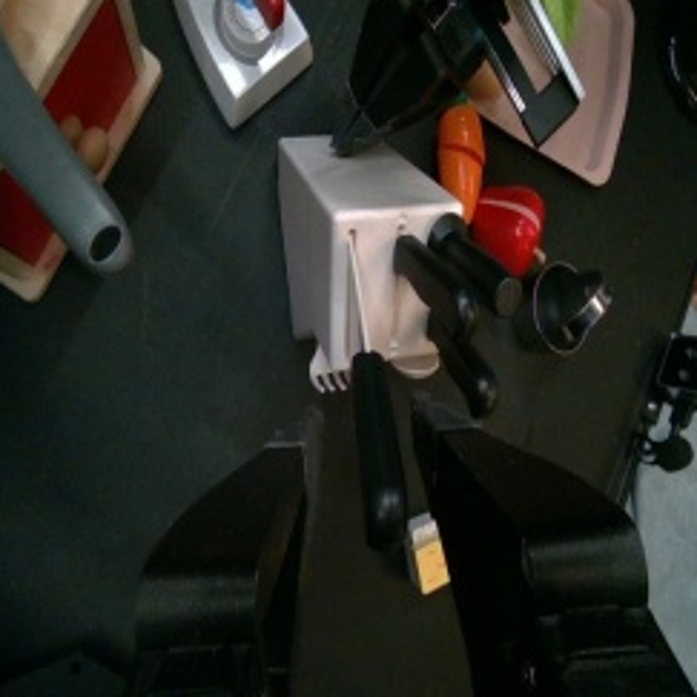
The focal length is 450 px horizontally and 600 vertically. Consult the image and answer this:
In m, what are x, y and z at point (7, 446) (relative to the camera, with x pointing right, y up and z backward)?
(-0.216, -0.046, -0.286)

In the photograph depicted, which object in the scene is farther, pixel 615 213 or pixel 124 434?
pixel 615 213

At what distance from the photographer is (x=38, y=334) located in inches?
11.49

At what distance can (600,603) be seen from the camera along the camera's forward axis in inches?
2.82

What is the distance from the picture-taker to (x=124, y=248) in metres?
0.174

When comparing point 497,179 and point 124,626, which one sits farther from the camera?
point 497,179

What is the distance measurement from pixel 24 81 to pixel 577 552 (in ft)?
0.693

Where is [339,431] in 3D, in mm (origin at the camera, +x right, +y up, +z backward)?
(-6, -47, -341)

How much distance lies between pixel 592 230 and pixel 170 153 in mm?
366

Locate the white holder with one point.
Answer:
[380,256]

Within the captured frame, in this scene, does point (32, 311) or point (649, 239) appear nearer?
point (32, 311)

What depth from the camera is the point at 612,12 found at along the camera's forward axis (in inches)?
16.72

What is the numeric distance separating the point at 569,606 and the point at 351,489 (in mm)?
278

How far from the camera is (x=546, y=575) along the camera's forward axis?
2.80 inches

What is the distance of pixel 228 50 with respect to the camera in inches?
11.93

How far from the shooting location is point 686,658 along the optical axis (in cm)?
55.9

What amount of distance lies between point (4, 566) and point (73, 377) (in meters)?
0.097

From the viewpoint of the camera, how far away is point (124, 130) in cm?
29.5
